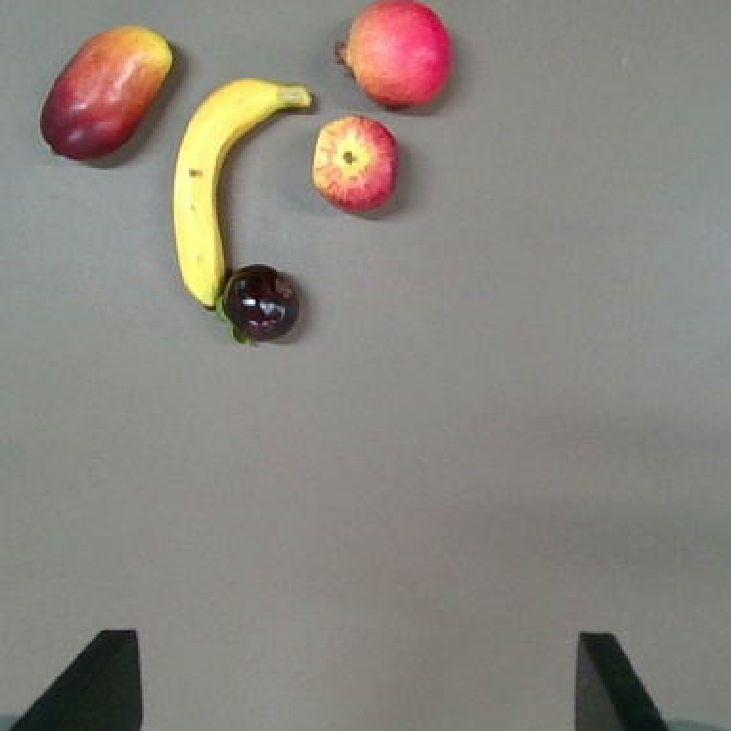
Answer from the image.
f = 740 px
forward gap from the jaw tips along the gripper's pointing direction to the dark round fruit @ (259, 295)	42.4 centimetres
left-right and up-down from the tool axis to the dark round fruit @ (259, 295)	Left 10.3 centimetres, up 10.0 centimetres
